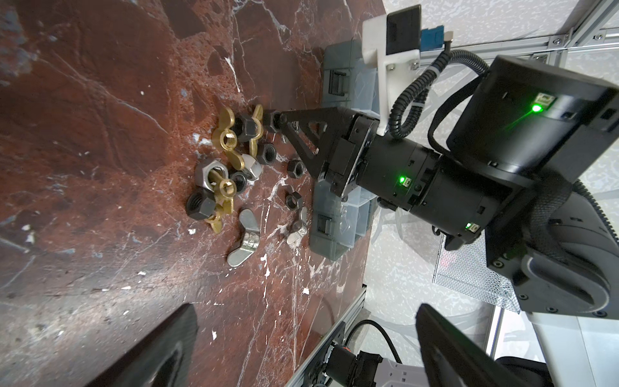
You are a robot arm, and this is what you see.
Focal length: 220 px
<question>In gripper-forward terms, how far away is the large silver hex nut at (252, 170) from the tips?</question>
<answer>About 0.122 metres</answer>
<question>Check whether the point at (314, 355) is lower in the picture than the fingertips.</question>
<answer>Yes</answer>
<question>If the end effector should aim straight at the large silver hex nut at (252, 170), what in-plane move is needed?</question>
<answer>Left by 0.050 metres; up by 0.017 metres</answer>
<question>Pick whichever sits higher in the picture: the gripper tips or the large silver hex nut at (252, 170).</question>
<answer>The large silver hex nut at (252, 170)</answer>
